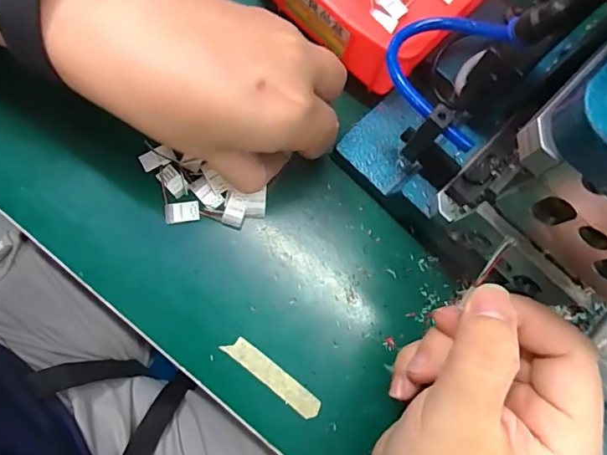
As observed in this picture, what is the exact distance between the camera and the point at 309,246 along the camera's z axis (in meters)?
0.283

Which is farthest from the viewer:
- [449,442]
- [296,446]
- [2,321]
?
[2,321]

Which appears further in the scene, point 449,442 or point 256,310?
point 256,310

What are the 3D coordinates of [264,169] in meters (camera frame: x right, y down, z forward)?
(-0.021, -0.031, 0.250)

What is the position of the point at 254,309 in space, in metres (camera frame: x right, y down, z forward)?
(-0.029, 0.048, 0.274)

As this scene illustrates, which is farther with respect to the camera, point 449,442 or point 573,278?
point 573,278

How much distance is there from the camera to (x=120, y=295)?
0.269 metres

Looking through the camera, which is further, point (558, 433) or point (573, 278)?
point (573, 278)

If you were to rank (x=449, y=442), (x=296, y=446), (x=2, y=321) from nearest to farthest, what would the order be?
(x=449, y=442)
(x=296, y=446)
(x=2, y=321)

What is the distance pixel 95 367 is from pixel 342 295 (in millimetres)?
290

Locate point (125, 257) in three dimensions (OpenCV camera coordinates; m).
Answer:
(-0.105, 0.017, 0.272)

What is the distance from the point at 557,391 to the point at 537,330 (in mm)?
24

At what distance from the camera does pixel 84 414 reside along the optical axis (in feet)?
1.368

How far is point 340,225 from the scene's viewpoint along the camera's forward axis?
0.938 feet

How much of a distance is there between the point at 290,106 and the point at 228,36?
0.126 ft

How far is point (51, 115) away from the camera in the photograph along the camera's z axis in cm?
28.9

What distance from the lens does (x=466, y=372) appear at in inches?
6.88

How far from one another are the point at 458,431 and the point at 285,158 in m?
0.164

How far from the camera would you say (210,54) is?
7.37 inches

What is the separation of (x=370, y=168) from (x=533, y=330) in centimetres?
12.6

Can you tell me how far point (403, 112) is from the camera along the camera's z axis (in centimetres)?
28.4

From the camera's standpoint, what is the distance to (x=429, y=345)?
0.224m
